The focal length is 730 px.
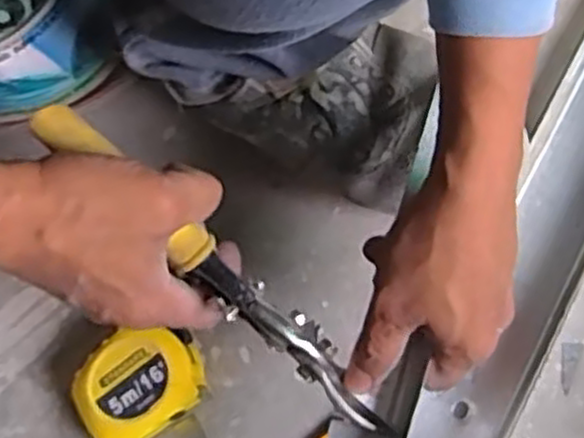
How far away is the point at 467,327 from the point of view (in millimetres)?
371

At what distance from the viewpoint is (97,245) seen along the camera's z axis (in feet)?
1.229

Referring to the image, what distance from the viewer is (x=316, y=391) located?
1.721 feet

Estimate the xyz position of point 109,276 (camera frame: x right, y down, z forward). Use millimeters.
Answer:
(-78, 25, 388)

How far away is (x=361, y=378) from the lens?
0.408 meters

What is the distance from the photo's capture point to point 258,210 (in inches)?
22.26

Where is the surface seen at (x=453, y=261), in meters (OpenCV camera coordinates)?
(0.080, 0.022, 0.357)

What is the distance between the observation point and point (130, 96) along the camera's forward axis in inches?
24.64

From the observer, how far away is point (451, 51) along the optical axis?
0.342 meters

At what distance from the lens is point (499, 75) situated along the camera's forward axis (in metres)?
0.328

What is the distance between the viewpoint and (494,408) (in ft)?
1.617

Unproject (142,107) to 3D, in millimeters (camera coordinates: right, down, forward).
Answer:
(-107, -89, 623)
